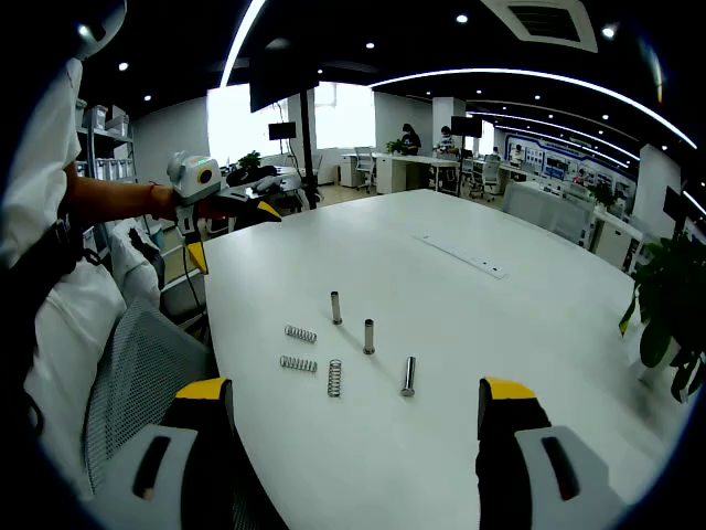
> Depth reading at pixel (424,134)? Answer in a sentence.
Pixel (424,134) sits about 5.643 m away.
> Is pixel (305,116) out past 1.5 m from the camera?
No.
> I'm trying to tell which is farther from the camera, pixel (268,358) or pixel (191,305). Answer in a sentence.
Pixel (191,305) is further away.
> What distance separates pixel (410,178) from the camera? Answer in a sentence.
It's 3.963 m away.
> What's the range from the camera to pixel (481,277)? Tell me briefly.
About 0.473 m from the camera.
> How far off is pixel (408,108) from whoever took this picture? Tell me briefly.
About 5.044 m.
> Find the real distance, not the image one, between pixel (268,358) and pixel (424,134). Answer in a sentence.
My estimate is 7.061 m.
